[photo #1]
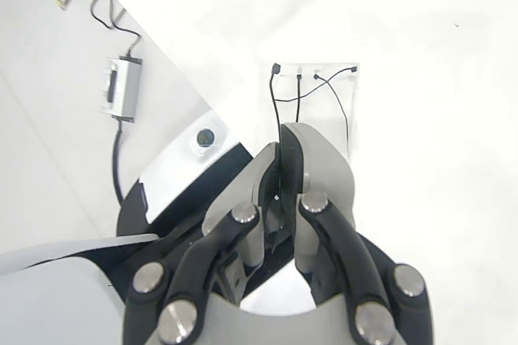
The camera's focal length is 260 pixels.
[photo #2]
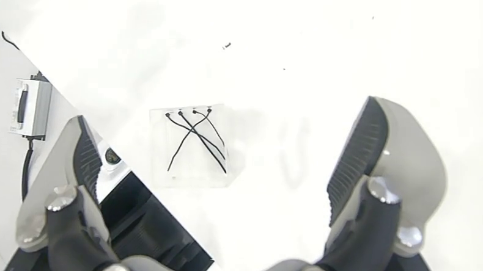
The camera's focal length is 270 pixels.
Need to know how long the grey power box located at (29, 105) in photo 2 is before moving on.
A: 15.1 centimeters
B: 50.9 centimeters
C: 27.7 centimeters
C
